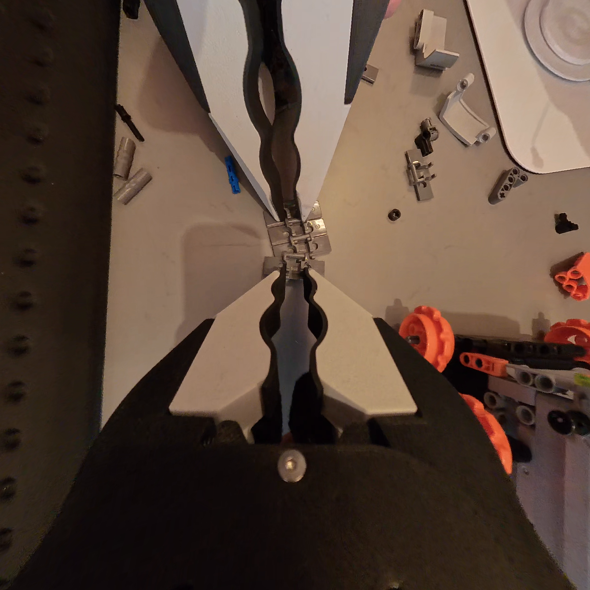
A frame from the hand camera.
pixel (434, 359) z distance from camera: 13.2 cm
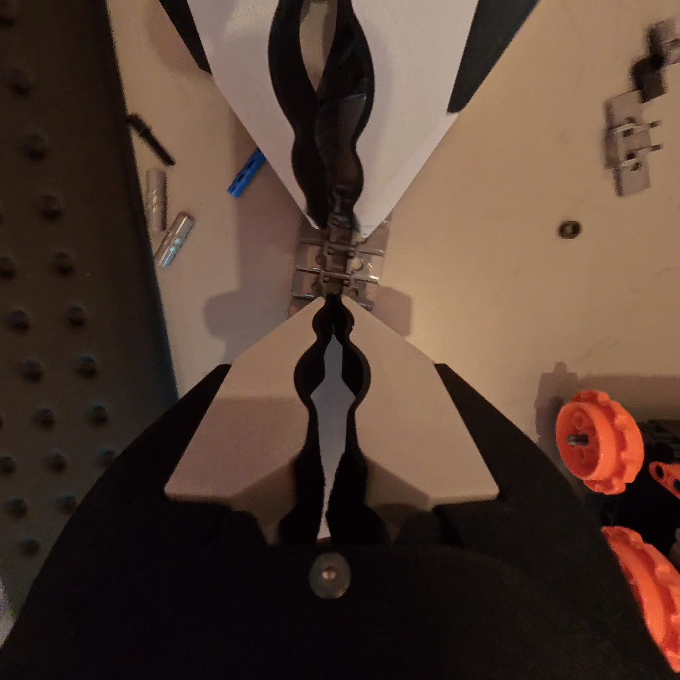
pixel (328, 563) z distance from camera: 5.2 cm
